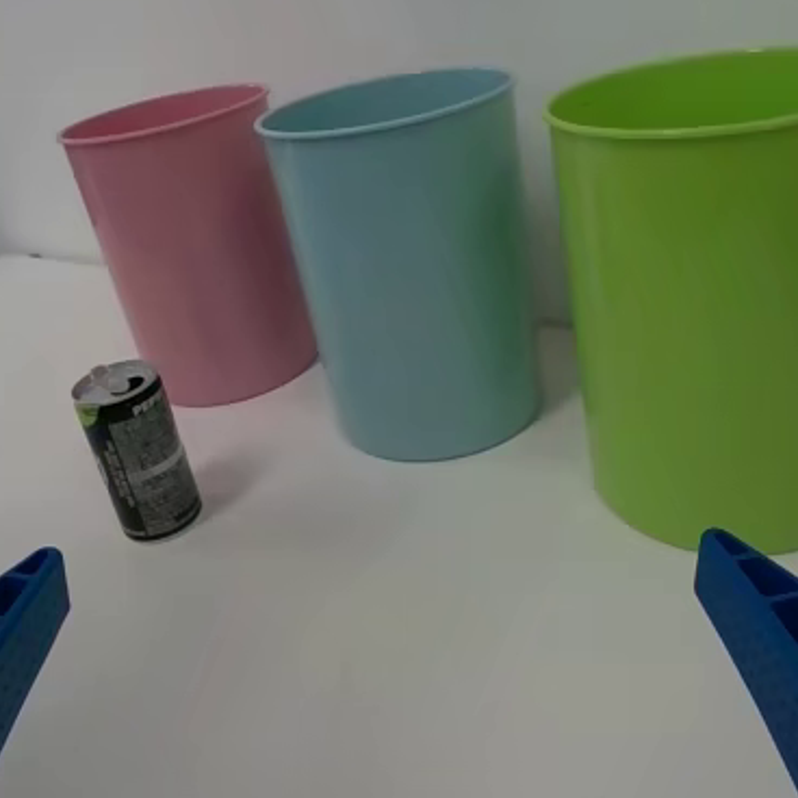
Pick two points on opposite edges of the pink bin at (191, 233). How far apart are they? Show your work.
Physical span ≈ 27.0 cm
Opposite edges: (159, 97), (235, 400)
Span in pixels = √((235 - 159)² + (400 - 97)²) = 312 px
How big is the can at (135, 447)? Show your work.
Physical span ≈ 11.1 cm
Opposite edges: (108, 365), (165, 536)
Span in pixels = √((165 - 108)² + (536 - 365)²) = 180 px
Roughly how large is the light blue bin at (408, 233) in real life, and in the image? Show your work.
Physical span ≈ 26.7 cm
Opposite edges: (380, 78), (434, 458)
Span in pixels = √((434 - 380)² + (458 - 78)²) = 384 px
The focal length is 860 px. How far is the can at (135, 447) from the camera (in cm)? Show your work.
Depth = focal length × physical span / span in pixels = 860 × 11.1 / 180 = 53.0 cm
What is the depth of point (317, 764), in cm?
36.4
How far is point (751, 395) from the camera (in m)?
0.388
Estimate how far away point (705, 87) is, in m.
0.467
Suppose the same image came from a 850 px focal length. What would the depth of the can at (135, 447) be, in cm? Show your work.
Depth = focal length × physical span / span in pixels = 850 × 11.1 / 180 = 52.4 cm
